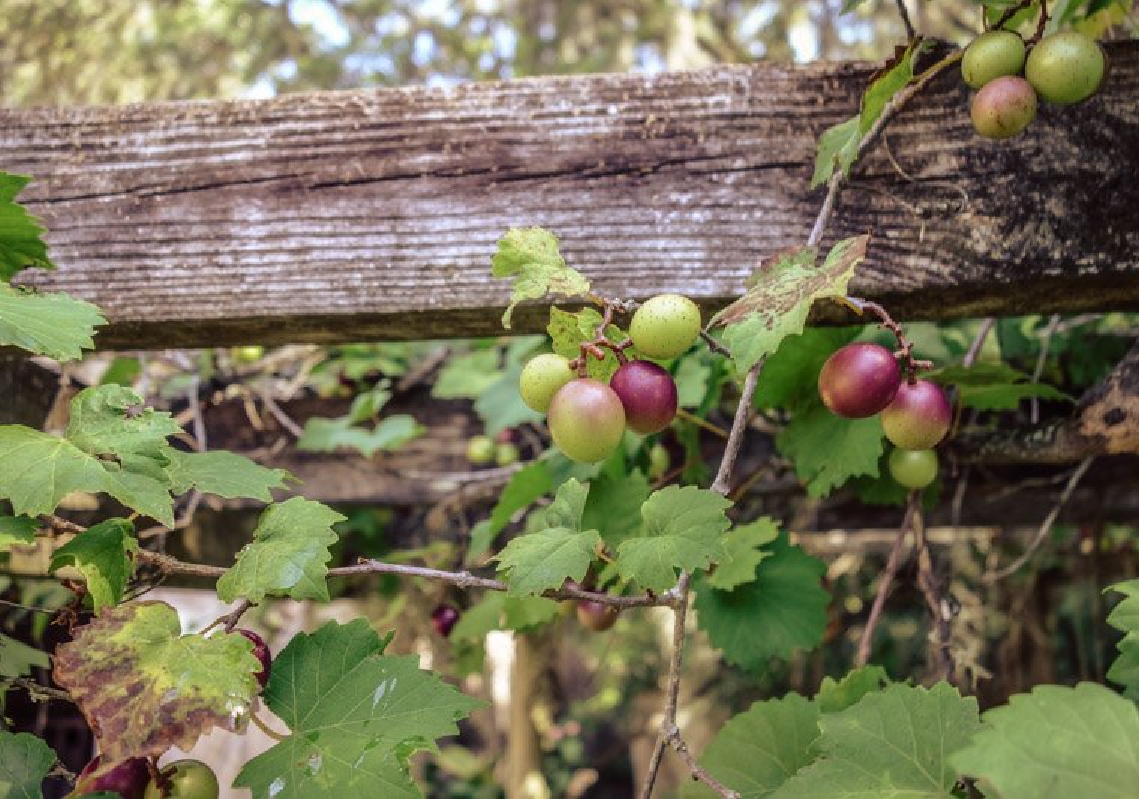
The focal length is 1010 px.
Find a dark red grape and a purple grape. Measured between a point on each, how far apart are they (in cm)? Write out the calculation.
Dark red grape: at (859, 380), depth ≈ 32.1 cm
Purple grape: at (645, 396), depth ≈ 30.3 cm
Difference across the image ≈ 6.9 cm
Depth difference = 32.1 - 30.3 = 1.8 cm
Total distance = √(difference across the image² + depth difference²) = √(6.9² + 1.8²) = 7.1 cm
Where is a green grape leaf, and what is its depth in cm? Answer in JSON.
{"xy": [155, 679], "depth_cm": 27.5}
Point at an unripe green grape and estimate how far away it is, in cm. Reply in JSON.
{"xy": [586, 420], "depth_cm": 28.5}
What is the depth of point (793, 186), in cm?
36.4
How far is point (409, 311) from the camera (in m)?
0.365
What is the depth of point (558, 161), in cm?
37.1
